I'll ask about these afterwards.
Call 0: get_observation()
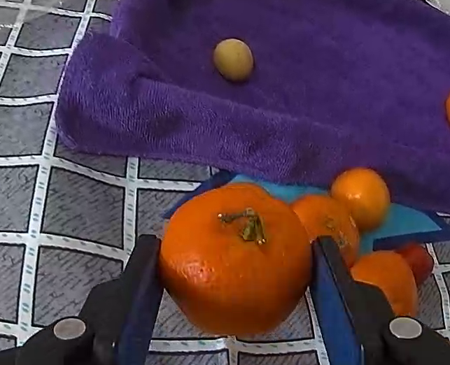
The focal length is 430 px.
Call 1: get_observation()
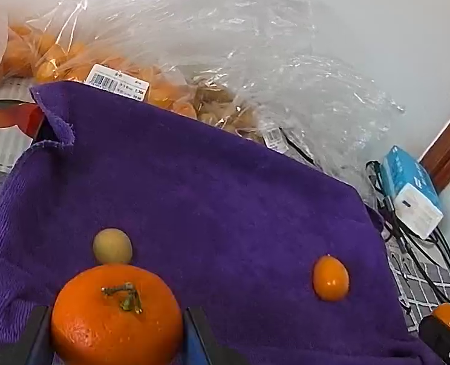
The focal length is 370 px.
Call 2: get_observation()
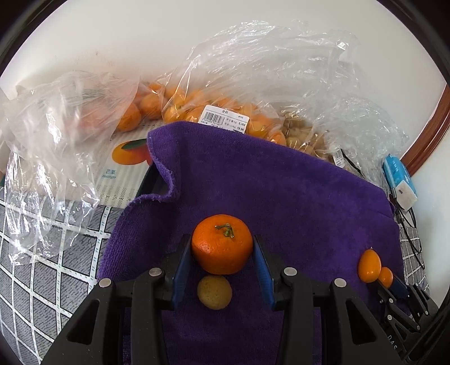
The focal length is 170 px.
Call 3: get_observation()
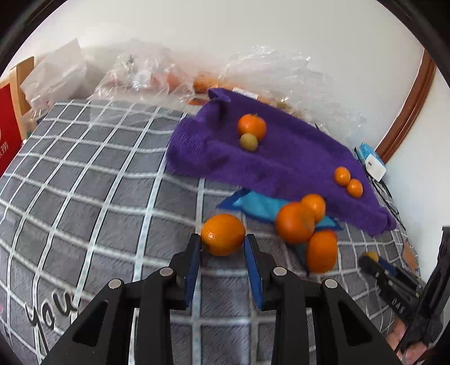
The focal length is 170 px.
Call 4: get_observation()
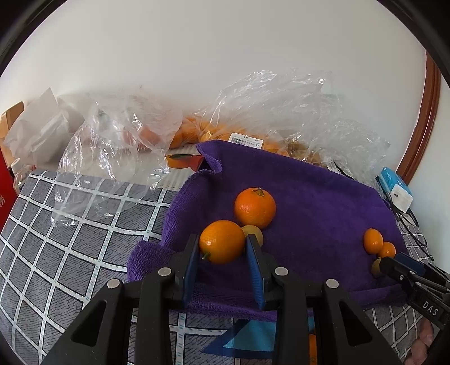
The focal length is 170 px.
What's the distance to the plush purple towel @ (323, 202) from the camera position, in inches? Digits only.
9.1

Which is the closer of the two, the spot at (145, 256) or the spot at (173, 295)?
spot at (173, 295)

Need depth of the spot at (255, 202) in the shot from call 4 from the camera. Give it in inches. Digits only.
6.2

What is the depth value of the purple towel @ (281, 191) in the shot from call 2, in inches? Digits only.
7.0

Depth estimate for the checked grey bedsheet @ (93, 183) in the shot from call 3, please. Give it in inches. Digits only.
5.1

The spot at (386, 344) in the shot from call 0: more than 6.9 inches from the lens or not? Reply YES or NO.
NO

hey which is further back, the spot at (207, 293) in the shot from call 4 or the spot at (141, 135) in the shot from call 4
spot at (141, 135) in the shot from call 4

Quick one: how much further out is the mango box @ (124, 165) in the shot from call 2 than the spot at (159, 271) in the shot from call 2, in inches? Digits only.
3.5

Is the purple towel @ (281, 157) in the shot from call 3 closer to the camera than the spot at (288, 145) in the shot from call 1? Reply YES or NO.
YES

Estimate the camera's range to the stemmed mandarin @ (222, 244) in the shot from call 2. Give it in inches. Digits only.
4.0

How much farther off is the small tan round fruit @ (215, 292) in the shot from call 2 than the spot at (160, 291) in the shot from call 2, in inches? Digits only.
1.2

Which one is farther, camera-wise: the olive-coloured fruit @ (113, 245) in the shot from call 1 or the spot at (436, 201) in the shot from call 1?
spot at (436, 201) in the shot from call 1

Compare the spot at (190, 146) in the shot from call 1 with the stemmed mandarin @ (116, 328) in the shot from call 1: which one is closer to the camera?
stemmed mandarin @ (116, 328) in the shot from call 1

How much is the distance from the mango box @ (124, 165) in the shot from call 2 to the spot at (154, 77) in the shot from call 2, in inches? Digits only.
5.9

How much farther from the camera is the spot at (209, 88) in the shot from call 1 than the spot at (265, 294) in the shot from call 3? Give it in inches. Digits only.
13.1

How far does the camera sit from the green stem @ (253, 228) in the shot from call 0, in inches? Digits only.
4.2

